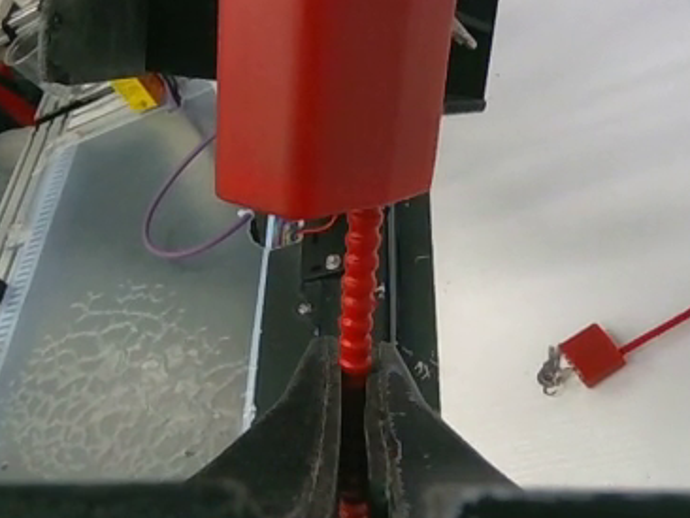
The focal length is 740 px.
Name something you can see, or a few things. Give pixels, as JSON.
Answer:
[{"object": "ribbed red cable", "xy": [357, 302]}, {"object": "red cable lock", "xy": [334, 91]}]

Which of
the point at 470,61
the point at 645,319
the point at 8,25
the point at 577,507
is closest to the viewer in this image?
the point at 577,507

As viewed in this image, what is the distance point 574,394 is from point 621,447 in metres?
0.048

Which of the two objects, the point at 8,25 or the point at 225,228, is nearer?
the point at 225,228

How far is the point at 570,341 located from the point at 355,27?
44.1 centimetres

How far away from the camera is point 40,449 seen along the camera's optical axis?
0.712 metres

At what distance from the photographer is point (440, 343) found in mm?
572

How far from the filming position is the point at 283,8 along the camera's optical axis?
9.2cm

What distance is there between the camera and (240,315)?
2.249ft

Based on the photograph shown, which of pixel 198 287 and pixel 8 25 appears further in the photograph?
pixel 8 25

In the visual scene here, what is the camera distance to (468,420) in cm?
52.4

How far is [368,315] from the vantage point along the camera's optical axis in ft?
0.393

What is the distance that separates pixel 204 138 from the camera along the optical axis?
2.910 ft

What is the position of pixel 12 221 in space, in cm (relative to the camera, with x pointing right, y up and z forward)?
(-44.6, 5.1, 99.7)

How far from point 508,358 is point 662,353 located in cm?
10.7

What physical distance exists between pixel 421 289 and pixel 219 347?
7.70 inches

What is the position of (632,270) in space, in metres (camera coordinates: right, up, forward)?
(0.208, -0.008, 0.529)

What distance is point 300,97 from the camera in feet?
0.310
